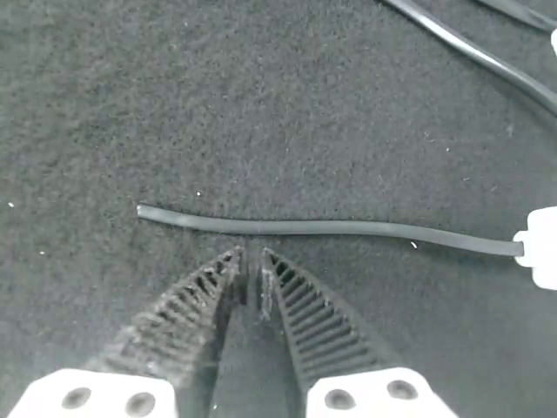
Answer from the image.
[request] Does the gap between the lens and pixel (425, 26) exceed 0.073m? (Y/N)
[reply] Y
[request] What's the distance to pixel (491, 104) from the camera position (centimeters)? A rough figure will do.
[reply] I'd say 15cm.
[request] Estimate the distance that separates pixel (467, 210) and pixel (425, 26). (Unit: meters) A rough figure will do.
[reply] Roughly 0.07m in a straight line.
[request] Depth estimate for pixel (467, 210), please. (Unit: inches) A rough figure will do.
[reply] The camera is 6in from pixel (467, 210).
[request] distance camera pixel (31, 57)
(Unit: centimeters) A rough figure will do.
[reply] Around 14cm.
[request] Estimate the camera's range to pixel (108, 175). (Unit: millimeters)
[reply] Estimated at 138mm.
